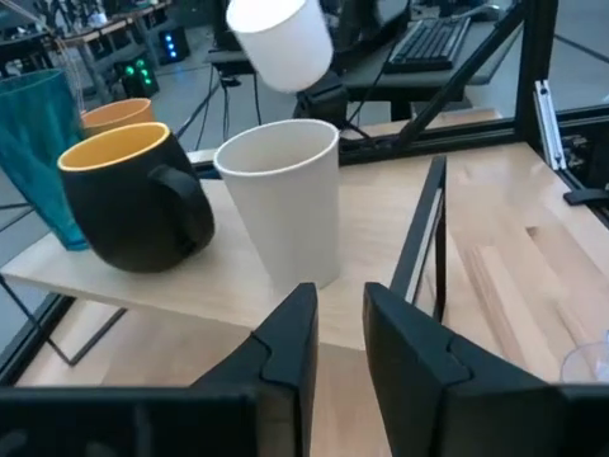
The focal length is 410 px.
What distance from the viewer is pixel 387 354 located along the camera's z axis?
8.3 centimetres

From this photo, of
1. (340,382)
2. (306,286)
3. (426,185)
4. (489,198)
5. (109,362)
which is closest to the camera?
(306,286)

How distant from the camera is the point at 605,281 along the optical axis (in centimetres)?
45.4

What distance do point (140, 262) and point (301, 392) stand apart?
0.301m

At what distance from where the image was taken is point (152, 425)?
0.116 feet

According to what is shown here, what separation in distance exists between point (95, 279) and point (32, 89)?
0.166 metres

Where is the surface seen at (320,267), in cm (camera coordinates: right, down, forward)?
(1.1, 2.8, 29.3)

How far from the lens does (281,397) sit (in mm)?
48

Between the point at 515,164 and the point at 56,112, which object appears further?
the point at 515,164

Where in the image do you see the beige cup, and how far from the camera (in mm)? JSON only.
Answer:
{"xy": [283, 197], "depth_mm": 244}

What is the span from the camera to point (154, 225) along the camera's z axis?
0.312 metres

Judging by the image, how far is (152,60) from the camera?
4919mm

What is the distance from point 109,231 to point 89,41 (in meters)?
5.113

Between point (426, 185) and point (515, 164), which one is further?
point (515, 164)

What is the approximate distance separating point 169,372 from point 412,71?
849 millimetres

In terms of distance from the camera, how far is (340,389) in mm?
401

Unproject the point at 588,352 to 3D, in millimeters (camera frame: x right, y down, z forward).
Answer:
(270, 118, 387)

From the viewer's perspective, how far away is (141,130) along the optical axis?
13.59 inches

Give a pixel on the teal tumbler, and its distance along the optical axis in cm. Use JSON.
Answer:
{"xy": [20, 127], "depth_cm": 33.9}

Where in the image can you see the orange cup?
(117, 114)
